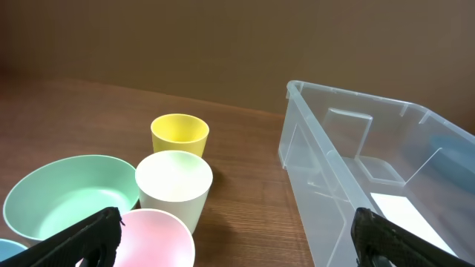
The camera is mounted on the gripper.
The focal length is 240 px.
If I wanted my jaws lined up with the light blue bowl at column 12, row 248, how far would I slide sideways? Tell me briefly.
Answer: Around 17.8 centimeters to the left.
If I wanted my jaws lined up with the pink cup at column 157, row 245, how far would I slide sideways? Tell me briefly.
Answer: Around 7.0 centimeters to the left.
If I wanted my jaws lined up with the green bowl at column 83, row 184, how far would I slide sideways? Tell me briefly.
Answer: Around 19.3 centimeters to the left.
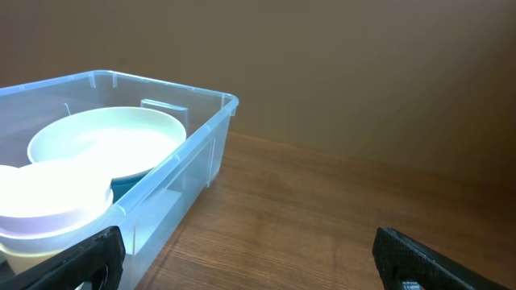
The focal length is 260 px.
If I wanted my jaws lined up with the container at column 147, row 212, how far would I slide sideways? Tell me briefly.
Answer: Around 8.7 centimeters to the left.
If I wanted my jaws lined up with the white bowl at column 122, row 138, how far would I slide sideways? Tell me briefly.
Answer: Around 22.5 centimeters to the left.
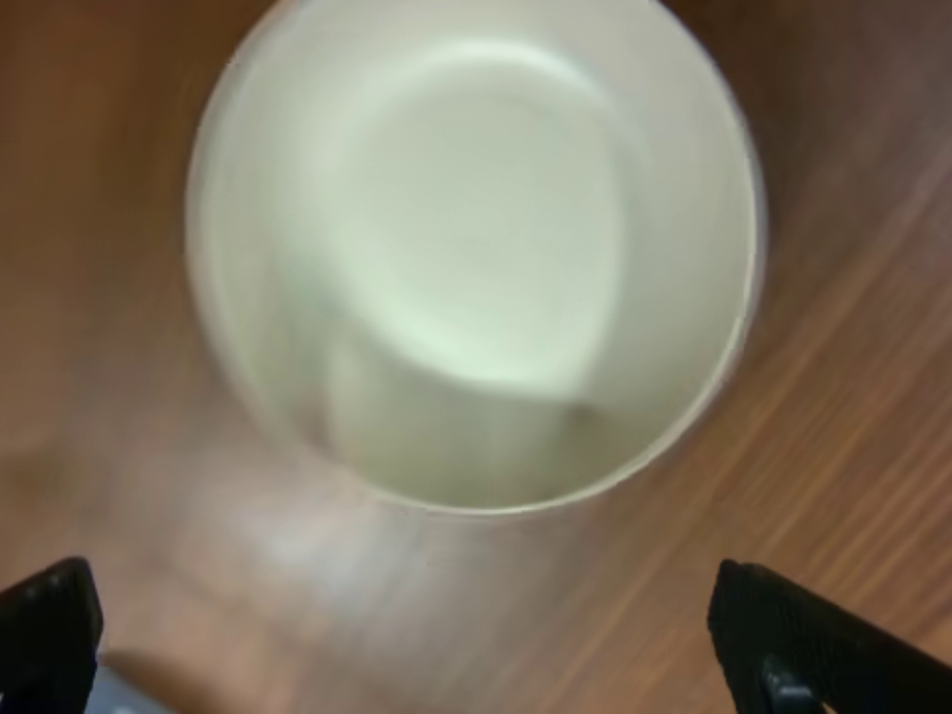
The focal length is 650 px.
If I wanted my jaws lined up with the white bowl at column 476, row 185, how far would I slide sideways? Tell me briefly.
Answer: Around 2.1 centimeters to the right.
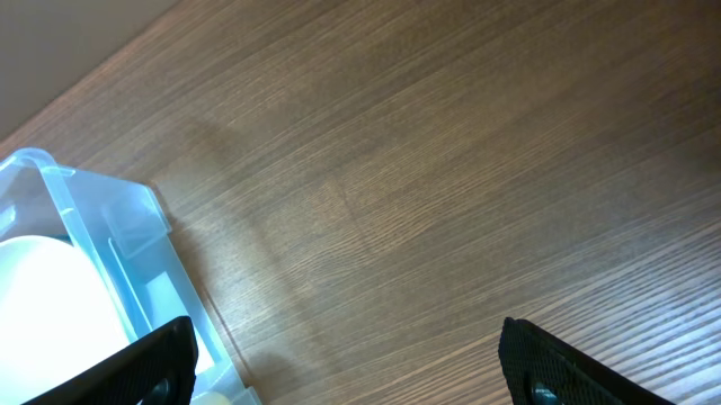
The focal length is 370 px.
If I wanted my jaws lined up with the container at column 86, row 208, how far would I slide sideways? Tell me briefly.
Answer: Around 24.4 centimeters to the left.
